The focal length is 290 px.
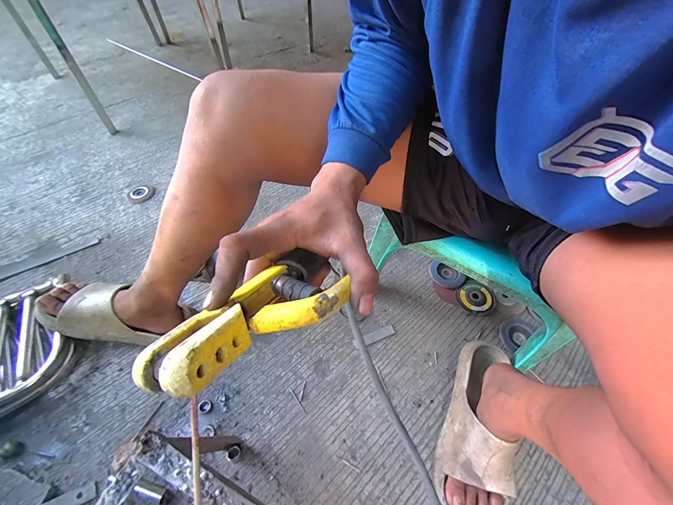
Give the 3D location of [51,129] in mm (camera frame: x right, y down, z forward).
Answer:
(-1043, -448, 1053)

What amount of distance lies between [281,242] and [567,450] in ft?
0.946

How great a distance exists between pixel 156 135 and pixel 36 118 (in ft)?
1.664

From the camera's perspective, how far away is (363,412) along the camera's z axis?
0.570 m

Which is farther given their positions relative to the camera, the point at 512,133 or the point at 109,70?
the point at 109,70

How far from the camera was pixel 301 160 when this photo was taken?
1.238 feet

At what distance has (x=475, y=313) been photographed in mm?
686

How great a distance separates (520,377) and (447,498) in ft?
0.766

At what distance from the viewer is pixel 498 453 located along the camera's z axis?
454 millimetres

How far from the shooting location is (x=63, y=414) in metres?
0.550

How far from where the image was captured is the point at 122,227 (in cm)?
81.4

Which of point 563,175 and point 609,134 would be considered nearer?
point 609,134

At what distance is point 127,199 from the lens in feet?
2.873

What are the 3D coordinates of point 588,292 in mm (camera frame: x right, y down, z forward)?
(217, 34, 248)

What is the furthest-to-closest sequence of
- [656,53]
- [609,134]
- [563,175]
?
[563,175], [609,134], [656,53]

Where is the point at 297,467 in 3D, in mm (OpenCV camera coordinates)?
(-71, 386, 517)

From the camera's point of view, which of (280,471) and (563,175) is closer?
(563,175)

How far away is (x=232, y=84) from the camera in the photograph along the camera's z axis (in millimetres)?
334

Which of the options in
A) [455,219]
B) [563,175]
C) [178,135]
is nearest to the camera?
[563,175]

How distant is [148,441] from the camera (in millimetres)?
292

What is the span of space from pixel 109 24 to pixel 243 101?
6.580 feet

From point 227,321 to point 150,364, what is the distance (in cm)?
4.3

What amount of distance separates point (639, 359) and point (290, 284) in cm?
22.9
